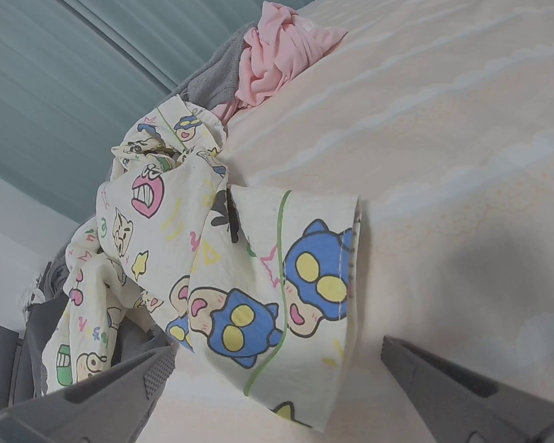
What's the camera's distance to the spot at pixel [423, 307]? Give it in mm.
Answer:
76 millimetres
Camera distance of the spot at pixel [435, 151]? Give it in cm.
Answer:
10.6 centimetres
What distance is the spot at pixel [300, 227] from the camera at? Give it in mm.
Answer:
106 millimetres
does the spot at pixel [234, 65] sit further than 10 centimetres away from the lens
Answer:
yes
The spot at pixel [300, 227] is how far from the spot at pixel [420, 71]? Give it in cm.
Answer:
16.9 centimetres
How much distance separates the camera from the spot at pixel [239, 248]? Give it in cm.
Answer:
13.7 centimetres
